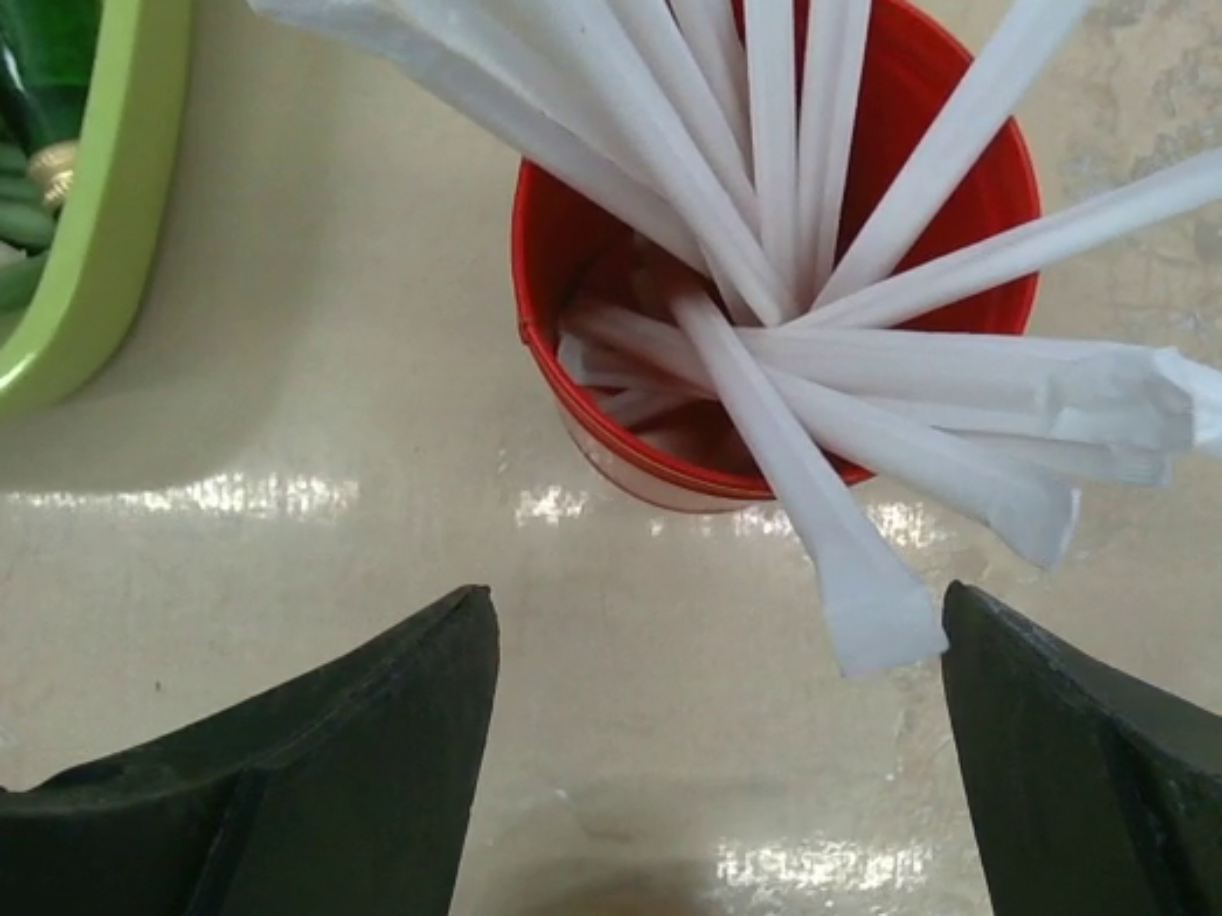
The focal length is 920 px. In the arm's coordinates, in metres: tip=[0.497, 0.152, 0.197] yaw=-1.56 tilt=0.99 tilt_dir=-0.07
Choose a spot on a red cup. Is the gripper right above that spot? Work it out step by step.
Red cup: pixel (919, 61)
Where the gripper would land: (666, 602)
Error right in the image ≈ 0.045 m
Error up in the image ≈ 0.114 m
Image right, in the arm's axes = (cos(yaw), sin(yaw)) = (cos(-1.56), sin(-1.56)) = (0.011, -1.000)
Image up, in the arm's axes = (-sin(yaw), cos(yaw)) = (1.000, 0.011)
Move = error right × image right + error up × image up = 0.045 × (0.011, -1.000) + 0.114 × (1.000, 0.011) = (0.114, -0.044) m
Target = tip + move = (0.497, 0.152) + (0.114, -0.044) = (0.611, 0.108) m
Length of the move = √(0.114² + (-0.044)²) = 0.122 m
Lined up (within 0.02 m)? 0.122 ≥ 0.02, so no
